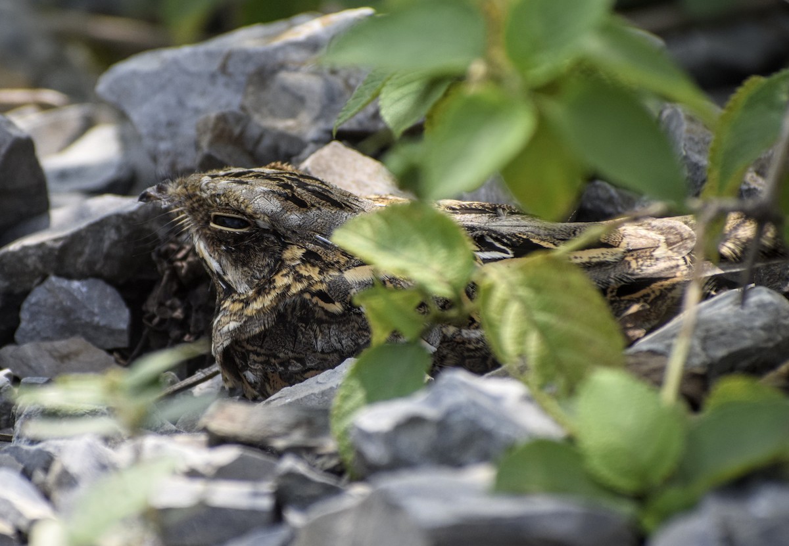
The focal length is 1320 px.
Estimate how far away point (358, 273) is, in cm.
67.9
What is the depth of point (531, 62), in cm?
43.4
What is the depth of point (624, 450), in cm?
42.4
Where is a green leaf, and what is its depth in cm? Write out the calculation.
Location: (548, 318)
Endpoints: (480, 268), (622, 364)
Span in pixels = √((622 - 480)² + (364 - 268)²) = 171 px
True span ≈ 6.0 cm
Distance from the camera = focal length × true span / span in pixels = 1320 × 6.0 / 171 = 46.3 cm
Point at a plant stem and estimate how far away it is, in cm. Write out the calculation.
Location: (687, 315)
Endpoints: (667, 405), (709, 207)
Span in pixels = √((709 - 667)² + (405 - 207)²) = 202 px
True span ≈ 7.1 cm
Distance from the camera = focal length × true span / span in pixels = 1320 × 7.1 / 202 = 46.4 cm
